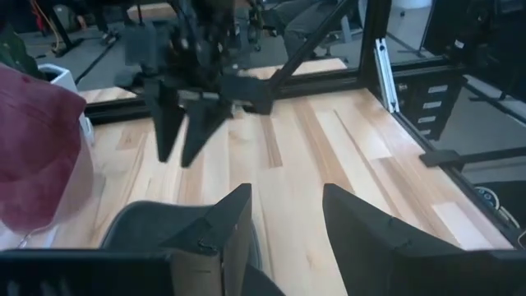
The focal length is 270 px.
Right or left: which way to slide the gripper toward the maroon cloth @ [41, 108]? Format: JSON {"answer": "left"}
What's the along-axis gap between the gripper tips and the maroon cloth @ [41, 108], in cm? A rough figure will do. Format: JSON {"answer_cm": 23}
